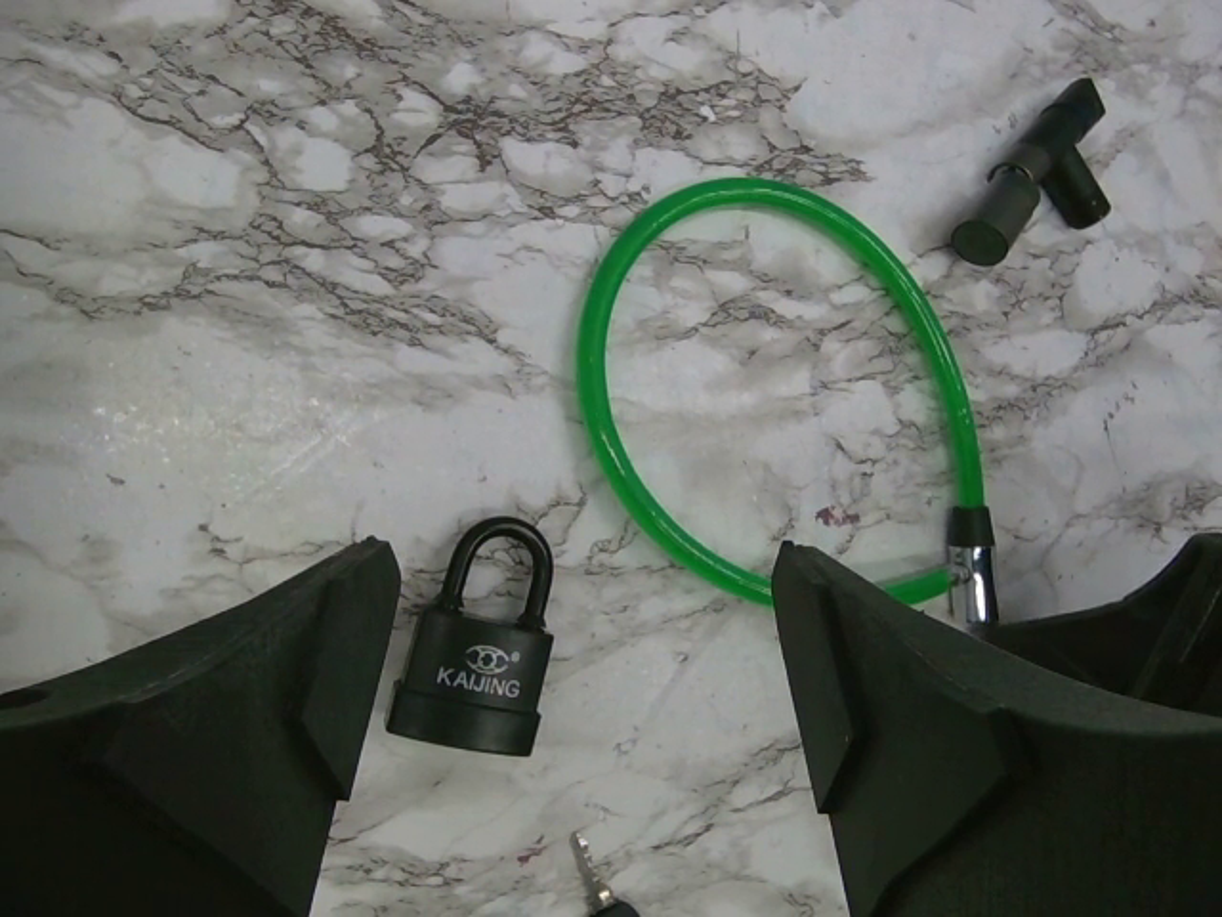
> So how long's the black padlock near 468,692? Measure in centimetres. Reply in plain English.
Taking its longest dimension, the black padlock near 468,692 measures about 8.7 cm.
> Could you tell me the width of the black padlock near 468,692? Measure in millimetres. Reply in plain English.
The estimated width of the black padlock near 468,692 is 51 mm.
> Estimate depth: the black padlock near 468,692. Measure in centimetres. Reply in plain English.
The estimated depth of the black padlock near 468,692 from the camera is 27.9 cm.
